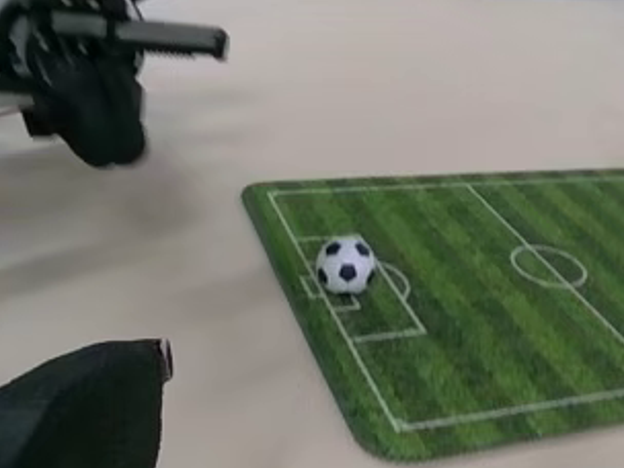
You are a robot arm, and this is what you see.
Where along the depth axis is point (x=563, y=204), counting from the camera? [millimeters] 407 millimeters
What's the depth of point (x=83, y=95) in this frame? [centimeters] 31.5 centimeters
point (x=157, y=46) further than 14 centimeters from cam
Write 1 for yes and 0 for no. 1
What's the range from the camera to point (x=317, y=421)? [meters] 0.250 meters
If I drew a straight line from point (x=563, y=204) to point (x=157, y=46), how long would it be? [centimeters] 21.0 centimeters
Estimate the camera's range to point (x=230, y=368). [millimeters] 273 millimeters
